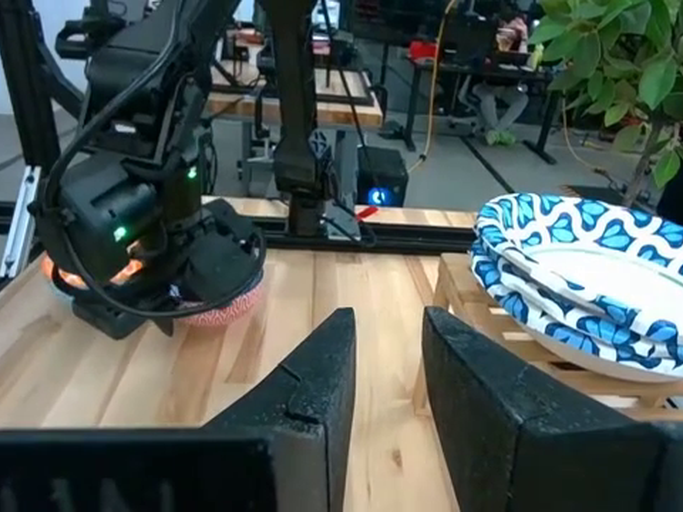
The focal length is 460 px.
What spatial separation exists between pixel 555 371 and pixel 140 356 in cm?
39.7

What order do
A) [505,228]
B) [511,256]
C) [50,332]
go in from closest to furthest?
[511,256] → [505,228] → [50,332]

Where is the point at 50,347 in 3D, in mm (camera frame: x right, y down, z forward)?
(-297, 94, 478)

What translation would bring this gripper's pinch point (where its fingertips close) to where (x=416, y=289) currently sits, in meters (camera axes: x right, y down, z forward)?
(0.090, 0.028, 0.528)

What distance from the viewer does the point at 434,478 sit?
0.383 meters

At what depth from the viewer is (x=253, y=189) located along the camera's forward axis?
8.959ft

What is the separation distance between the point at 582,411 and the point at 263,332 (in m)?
0.488

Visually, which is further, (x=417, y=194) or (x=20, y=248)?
(x=417, y=194)

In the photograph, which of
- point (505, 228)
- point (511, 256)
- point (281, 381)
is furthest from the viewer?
point (505, 228)

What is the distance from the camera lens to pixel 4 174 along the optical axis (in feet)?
9.403

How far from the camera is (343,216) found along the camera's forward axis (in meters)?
0.737

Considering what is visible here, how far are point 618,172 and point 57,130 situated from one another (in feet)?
14.719

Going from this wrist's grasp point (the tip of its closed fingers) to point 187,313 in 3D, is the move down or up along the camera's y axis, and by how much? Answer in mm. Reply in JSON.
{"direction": "down", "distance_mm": 28}

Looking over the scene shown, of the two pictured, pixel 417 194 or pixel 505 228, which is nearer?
pixel 505 228

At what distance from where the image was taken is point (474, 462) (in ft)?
0.249

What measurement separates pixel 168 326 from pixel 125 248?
0.171 m

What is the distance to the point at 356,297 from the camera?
1.991 feet

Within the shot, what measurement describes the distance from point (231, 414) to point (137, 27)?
362 mm

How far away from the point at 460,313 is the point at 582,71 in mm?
250

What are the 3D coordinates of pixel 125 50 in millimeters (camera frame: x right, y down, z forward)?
(-152, -145, 328)

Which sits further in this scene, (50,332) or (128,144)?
(50,332)

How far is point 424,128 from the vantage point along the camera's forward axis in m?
4.536

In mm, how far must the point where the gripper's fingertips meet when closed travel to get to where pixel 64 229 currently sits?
276

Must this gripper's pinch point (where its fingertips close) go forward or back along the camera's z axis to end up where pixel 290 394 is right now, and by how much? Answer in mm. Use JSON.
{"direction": "back", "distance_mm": 44}

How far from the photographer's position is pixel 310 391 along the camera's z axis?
6.6cm

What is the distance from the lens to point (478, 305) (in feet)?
1.030

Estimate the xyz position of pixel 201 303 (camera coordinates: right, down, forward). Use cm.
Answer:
(-11.9, 4.1, 39.9)
